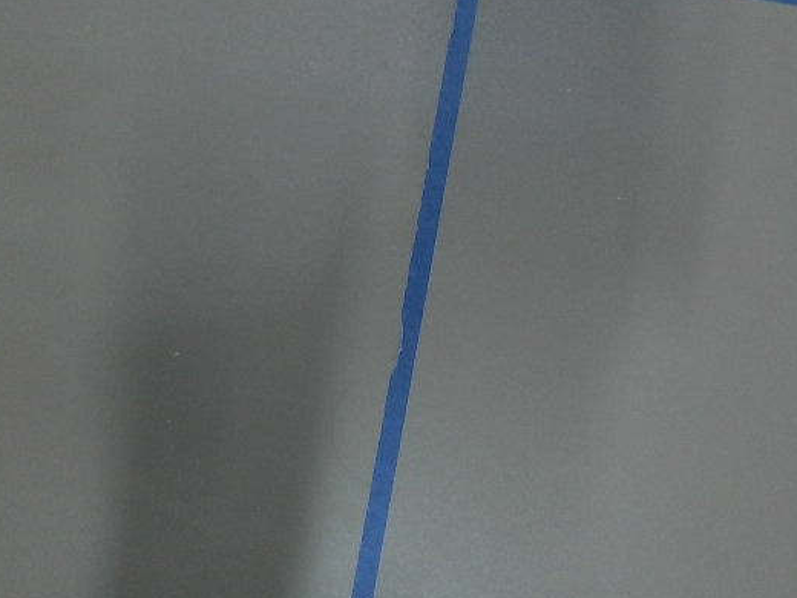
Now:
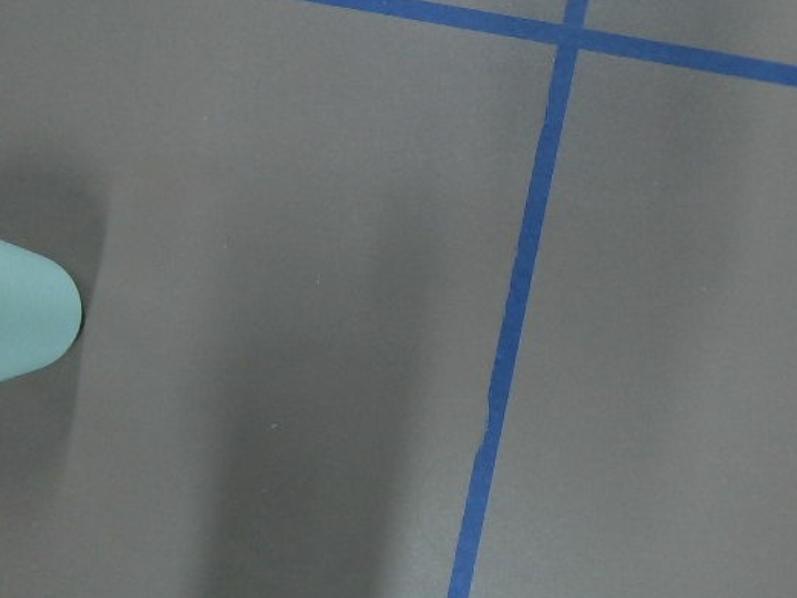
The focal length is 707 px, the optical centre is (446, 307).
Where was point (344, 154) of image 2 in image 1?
[241, 62]
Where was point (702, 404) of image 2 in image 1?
[619, 316]
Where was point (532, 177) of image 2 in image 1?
[442, 85]
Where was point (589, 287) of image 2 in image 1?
[503, 200]
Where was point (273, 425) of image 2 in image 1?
[175, 352]
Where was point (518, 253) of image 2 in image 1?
[429, 166]
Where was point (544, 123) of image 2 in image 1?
[454, 28]
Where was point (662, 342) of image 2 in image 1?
[579, 255]
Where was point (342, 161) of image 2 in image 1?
[240, 70]
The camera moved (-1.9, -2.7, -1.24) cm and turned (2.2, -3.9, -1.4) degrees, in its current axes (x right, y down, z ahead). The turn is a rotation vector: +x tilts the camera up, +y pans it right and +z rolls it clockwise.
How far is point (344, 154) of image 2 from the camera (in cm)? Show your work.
Same point in image 1: (241, 62)
Lens distortion: small
Corrected for the turn = (241, 62) rotated by (-2.2, 3.9, 1.4) degrees = (300, 92)
Disparity in y = 92 − 154 = -62 px
Pixels from centre = 92 − 307 = -215 px
Depth = (focal length × move down − pixels from centre × move ahead) ÷ disparity = (707 × (-2.7) − (-215) × (-1.24)) ÷ (-62) = (-1908.9 − 266.6) ÷ (-62) = -2175.5 ÷ (-62) = 35.1 cm
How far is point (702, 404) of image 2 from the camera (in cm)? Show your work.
Same point in image 1: (619, 316)
Lens distortion: small
Corrected for the turn = (619, 316) rotated by (-2.2, 3.9, 1.4) degrees = (671, 349)
Disparity in y = 349 − 404 = -55 px
Pixels from centre = 349 − 307 = 42 px
Depth = (focal length × move down − pixels from centre × move ahead) ÷ disparity = (707 × (-2.7) − 42 × (-1.24)) ÷ (-55) = (-1908.9 − (-52.08)) ÷ (-55) = -1856.82 ÷ (-55) = 33.8 cm
